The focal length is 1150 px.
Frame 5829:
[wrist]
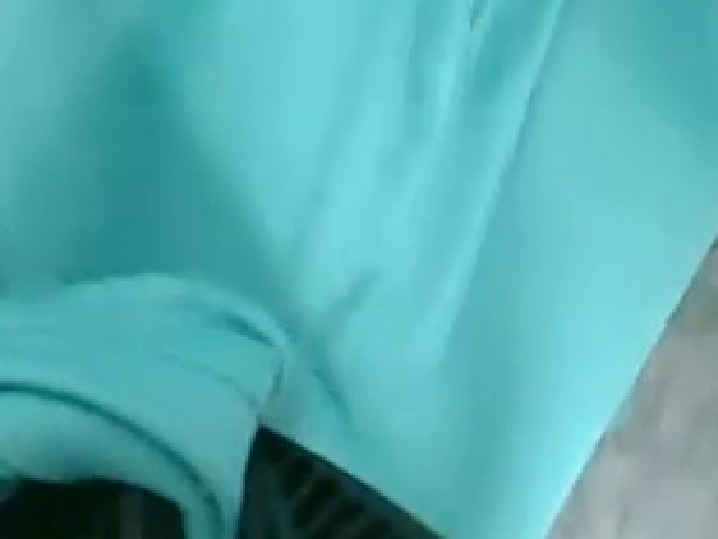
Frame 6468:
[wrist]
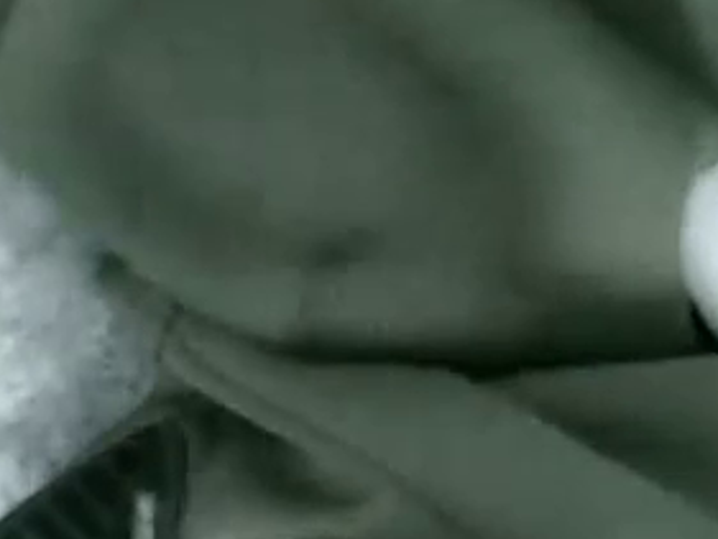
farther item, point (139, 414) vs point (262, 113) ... point (139, 414)
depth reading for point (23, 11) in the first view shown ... 162 millimeters
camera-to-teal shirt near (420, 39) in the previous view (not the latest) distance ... 164 millimeters
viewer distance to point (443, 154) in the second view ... 104 millimeters
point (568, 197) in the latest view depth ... 104 millimeters
